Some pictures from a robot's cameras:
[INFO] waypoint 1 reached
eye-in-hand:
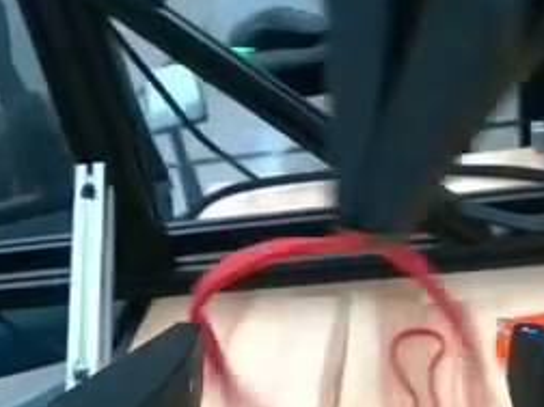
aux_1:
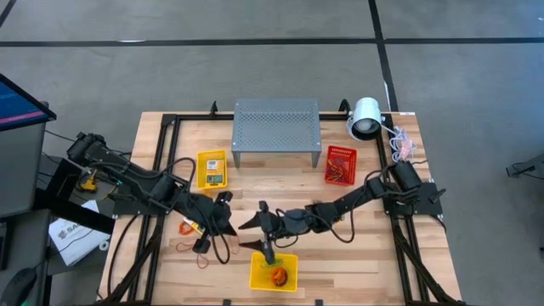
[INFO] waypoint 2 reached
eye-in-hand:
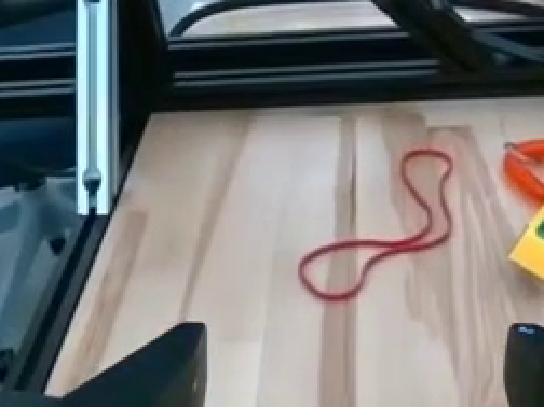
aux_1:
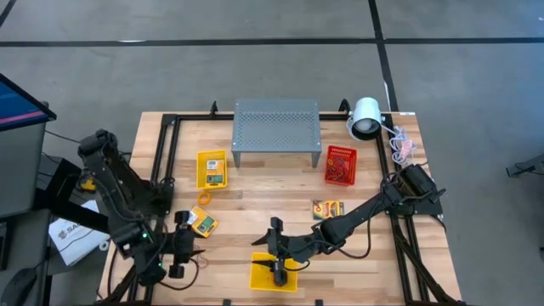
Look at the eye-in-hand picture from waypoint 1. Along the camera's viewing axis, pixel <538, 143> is 566 mm out.
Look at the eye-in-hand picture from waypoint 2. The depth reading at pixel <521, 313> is 323 mm.
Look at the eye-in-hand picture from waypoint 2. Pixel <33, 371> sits 330 mm from the camera.
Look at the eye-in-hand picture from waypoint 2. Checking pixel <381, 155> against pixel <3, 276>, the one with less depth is pixel <381, 155>.
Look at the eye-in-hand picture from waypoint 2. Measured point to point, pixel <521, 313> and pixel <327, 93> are 214 mm apart.
